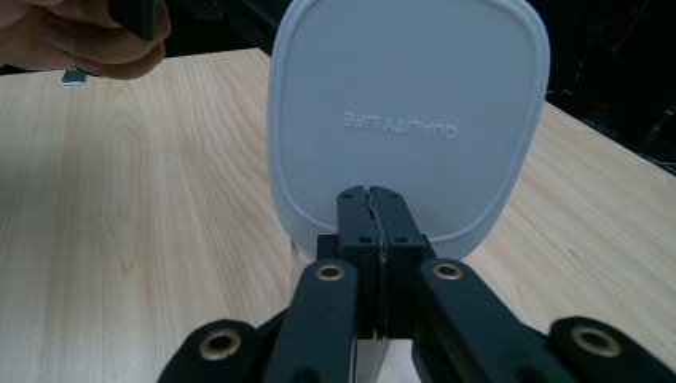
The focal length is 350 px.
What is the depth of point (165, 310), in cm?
20.4
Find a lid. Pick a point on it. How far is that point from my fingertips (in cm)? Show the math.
Where the fingertips would meet: at (364, 211), depth ≈ 11.2 cm
Lid: at (408, 77), depth ≈ 9.2 cm
Forward = object depth − fingertip depth = 9.2 − 11.2 = -2.0 cm
Right of the fingertips ≈ 1.0 cm
Down from the fingertips ≈ -3.7 cm
Total distance = √(forward² + right² + down²) = √((-2.0)² + 1.0² + (-3.7)²) = 4.3 cm
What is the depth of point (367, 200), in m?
0.106
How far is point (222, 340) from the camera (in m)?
0.058
